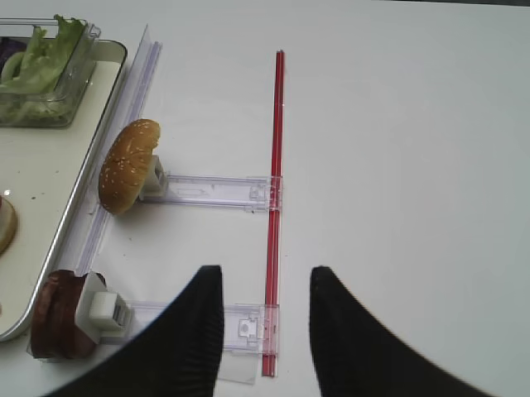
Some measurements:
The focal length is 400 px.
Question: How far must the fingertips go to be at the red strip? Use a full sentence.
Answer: Distance from the claw tips to the red strip is estimated at 23.7 centimetres.

